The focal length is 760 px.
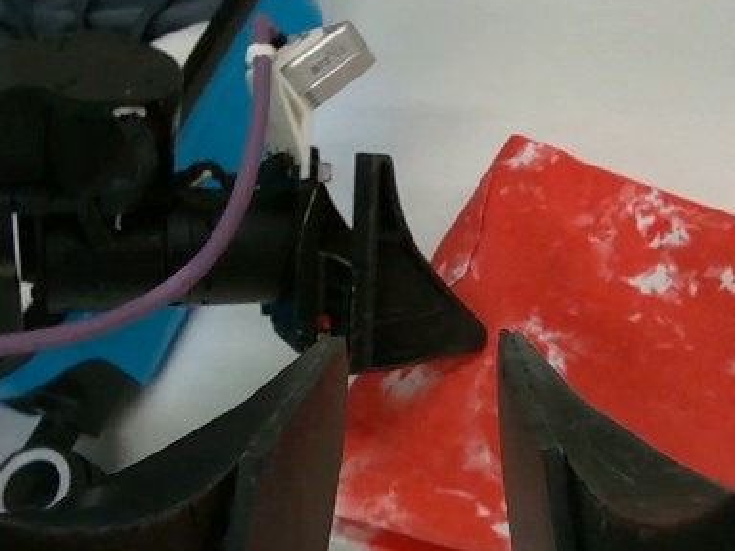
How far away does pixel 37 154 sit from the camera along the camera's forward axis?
11.11 inches

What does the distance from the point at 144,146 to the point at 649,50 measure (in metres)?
0.361

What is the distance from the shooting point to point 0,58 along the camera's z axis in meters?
0.277

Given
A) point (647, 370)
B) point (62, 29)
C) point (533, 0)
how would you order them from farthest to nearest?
point (62, 29)
point (533, 0)
point (647, 370)

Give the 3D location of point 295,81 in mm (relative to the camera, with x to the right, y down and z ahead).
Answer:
(-31, -86, 339)

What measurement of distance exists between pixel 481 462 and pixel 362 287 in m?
0.101

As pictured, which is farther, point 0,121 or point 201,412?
point 201,412

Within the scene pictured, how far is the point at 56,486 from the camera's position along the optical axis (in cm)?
45.3

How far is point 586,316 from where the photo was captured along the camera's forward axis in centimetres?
37.5

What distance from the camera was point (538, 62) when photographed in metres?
0.528

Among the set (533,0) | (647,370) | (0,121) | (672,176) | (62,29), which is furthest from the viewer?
(62,29)

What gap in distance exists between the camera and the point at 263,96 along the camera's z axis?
0.320m

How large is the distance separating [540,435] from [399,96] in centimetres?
49.9

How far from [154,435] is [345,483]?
170mm

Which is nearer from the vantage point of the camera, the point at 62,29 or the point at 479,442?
the point at 479,442

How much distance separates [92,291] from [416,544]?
18.8cm

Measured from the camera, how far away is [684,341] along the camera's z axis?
1.134 ft

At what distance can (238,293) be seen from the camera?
1.153 ft

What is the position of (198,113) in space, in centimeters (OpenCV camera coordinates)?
(-10.9, -10.6, 50.3)

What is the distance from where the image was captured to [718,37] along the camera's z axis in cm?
47.9

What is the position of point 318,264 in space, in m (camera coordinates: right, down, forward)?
(-0.021, -0.005, 0.345)

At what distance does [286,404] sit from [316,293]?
241 mm

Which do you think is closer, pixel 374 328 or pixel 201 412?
pixel 374 328
